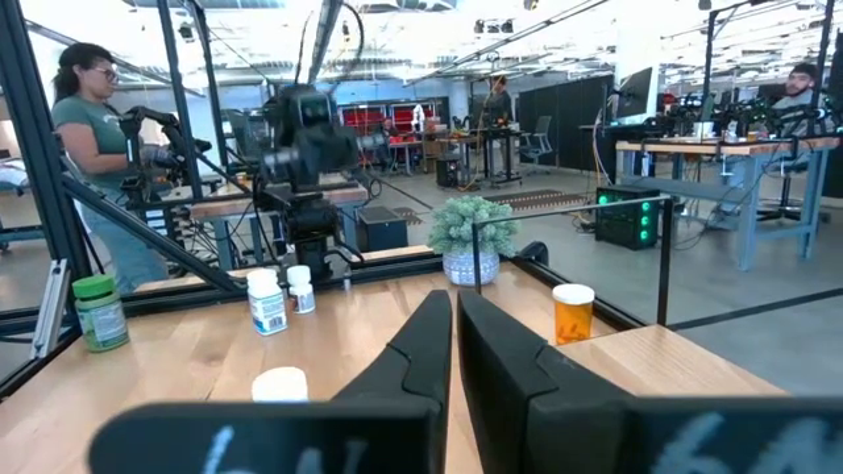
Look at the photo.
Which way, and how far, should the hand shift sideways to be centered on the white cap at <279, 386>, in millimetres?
About 114 mm to the left.
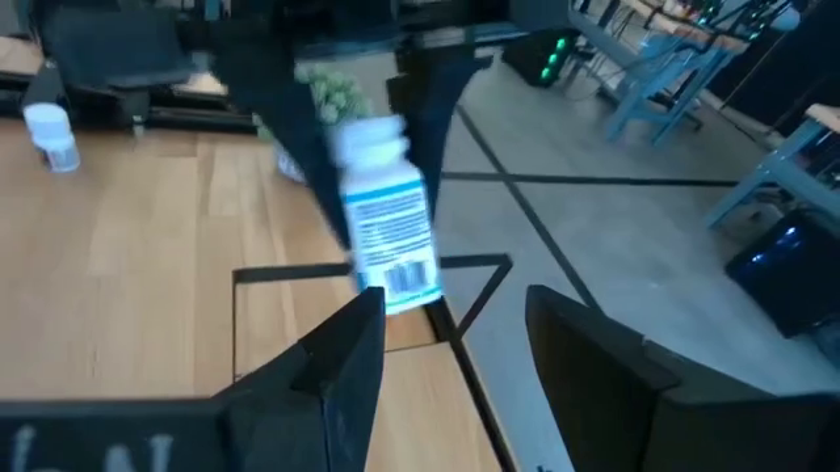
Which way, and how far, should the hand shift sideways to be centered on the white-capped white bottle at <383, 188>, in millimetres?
About 25 mm to the left.
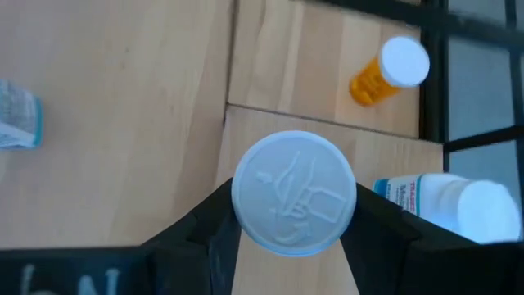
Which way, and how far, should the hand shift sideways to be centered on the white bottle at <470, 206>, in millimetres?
About 95 mm to the right.
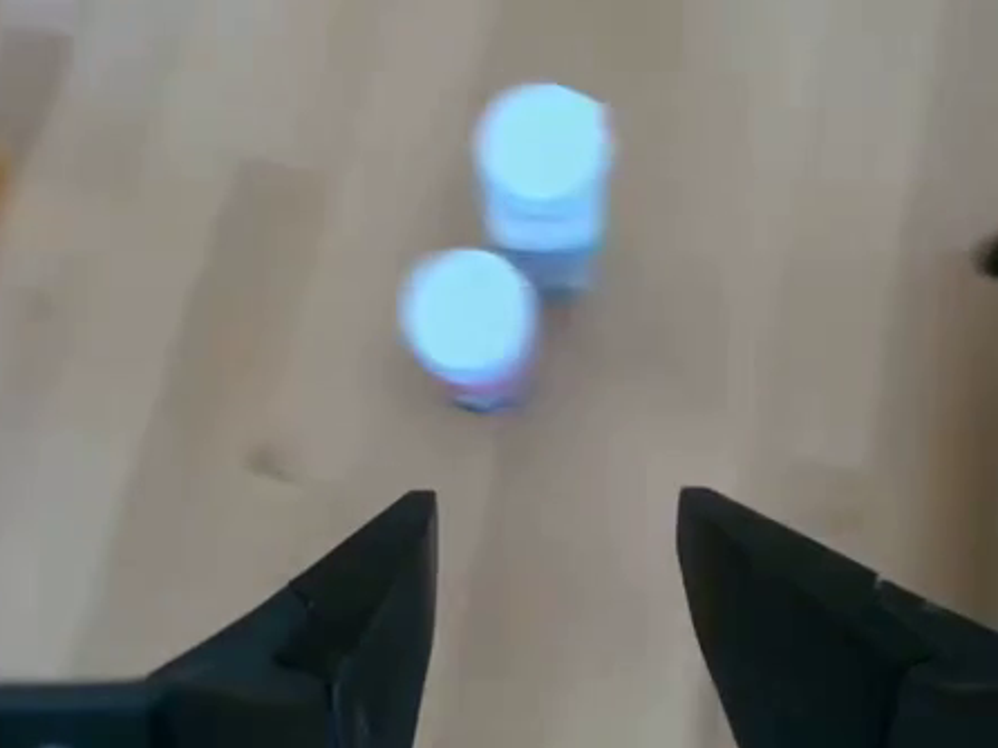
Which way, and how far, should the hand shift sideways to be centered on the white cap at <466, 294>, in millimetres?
About 21 mm to the left.
